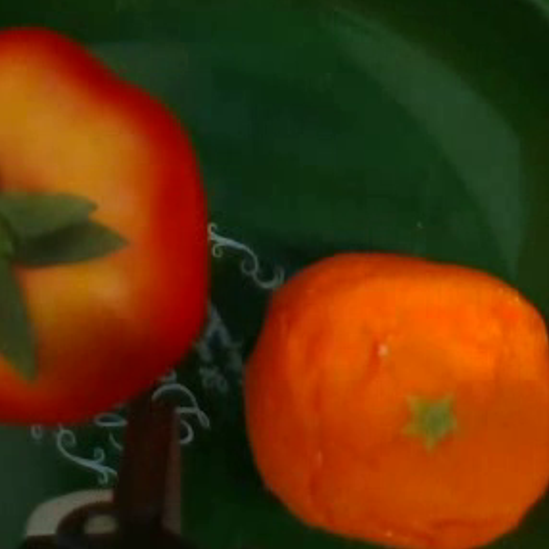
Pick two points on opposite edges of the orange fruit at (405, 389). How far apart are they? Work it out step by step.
Real span ≈ 5.1 cm
Edges: (380, 545), (427, 262)
Span in the image = √((427 - 380)² + (545 - 262)²) = 287 px
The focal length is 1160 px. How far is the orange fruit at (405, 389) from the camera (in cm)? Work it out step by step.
Depth = focal length · real span / span in the image = 1160 · 5.1 / 287 = 20.6 cm
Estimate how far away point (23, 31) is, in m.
0.210
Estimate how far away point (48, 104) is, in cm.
19.8
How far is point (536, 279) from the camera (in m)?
0.248
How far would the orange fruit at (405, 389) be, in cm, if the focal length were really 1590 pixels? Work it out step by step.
Depth = focal length · real span / span in the image = 1590 · 5.1 / 287 = 28.3 cm
